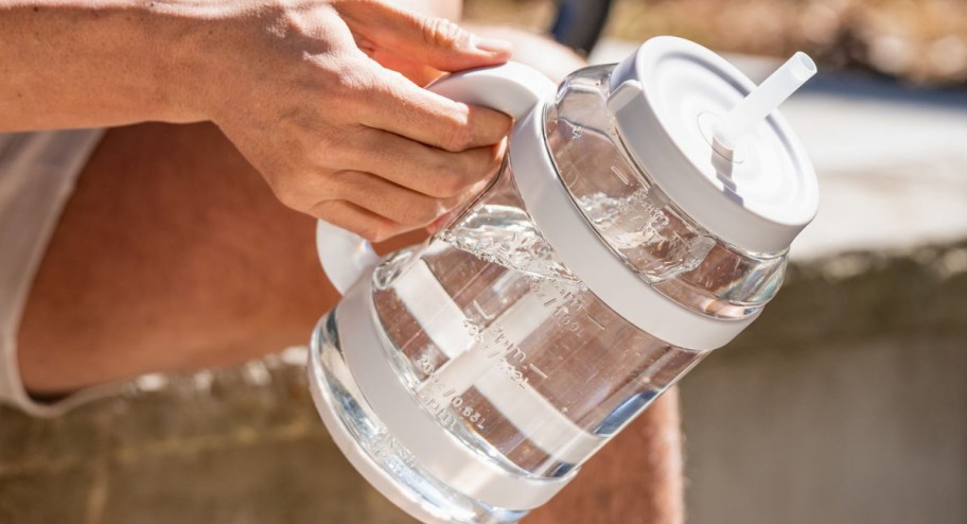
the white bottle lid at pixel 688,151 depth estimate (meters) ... 0.74
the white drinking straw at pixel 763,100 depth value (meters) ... 0.76
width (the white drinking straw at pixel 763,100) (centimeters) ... 1
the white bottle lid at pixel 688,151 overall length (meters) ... 0.10
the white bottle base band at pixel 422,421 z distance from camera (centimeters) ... 81
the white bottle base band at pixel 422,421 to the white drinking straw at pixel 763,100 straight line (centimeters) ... 20
